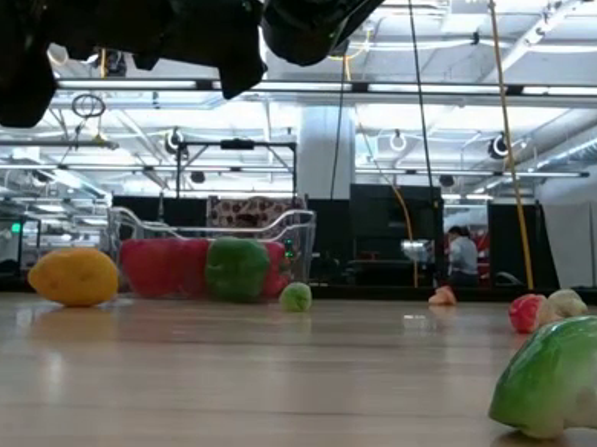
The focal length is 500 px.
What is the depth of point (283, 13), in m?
0.309
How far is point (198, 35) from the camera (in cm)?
30.0
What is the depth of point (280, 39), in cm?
33.3
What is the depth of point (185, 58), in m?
0.316
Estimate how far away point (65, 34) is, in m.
0.276
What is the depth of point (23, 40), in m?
0.271
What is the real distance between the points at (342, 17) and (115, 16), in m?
0.135
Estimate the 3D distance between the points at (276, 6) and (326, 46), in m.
0.050
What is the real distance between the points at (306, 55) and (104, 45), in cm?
13.6
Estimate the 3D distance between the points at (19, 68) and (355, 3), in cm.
20.9
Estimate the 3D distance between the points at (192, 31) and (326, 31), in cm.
8.5
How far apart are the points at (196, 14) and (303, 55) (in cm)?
8.5
